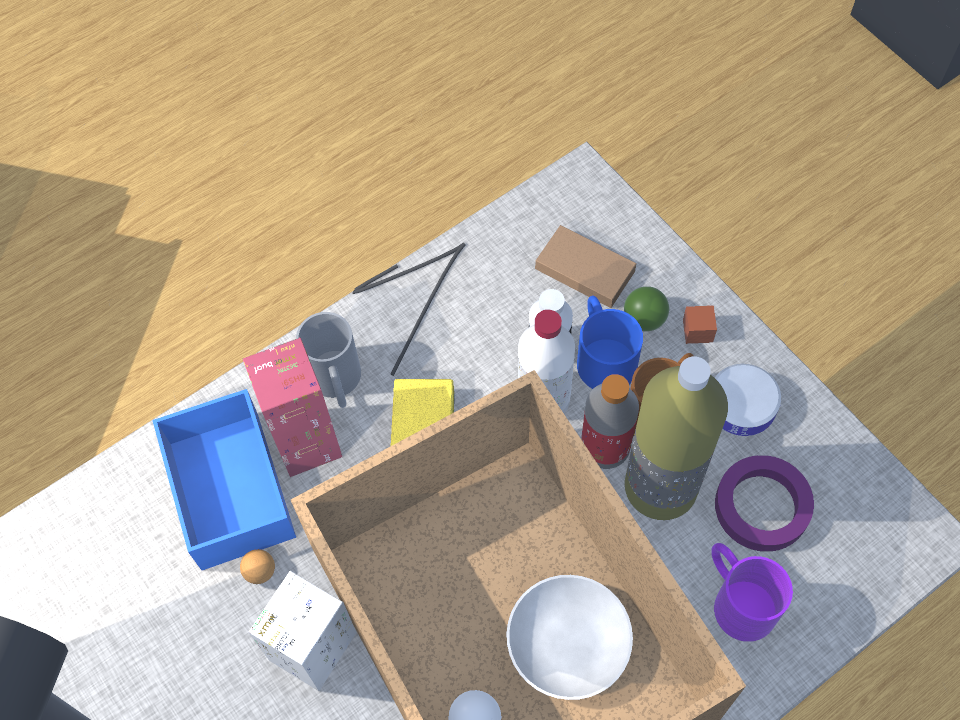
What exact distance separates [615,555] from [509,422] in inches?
7.54

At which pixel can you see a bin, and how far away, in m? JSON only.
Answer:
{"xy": [223, 480], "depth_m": 1.515}

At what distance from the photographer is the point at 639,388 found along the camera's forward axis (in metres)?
1.52

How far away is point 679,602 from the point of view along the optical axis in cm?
126.5

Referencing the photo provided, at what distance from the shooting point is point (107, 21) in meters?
2.87

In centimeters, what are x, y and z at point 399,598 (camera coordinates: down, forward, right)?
(27.4, 144.4, -9.3)

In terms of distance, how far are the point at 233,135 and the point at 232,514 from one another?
4.628 feet

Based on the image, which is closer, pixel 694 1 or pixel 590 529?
pixel 590 529

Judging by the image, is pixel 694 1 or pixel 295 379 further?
pixel 694 1

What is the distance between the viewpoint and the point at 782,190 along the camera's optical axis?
261.8cm

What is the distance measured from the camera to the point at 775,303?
98.33 inches

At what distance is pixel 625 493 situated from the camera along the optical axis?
1.50 m

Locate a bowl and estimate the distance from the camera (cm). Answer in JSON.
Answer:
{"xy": [569, 637], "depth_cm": 141.6}

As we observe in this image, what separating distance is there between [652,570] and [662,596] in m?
0.03

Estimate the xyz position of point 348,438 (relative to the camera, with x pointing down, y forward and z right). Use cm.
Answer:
(9.6, 153.9, -16.1)

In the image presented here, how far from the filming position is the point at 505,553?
1.47 metres

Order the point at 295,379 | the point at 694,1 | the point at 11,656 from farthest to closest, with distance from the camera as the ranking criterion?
the point at 694,1 → the point at 295,379 → the point at 11,656

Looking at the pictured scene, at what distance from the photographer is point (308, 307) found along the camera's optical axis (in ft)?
8.26

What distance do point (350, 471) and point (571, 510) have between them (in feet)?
0.97
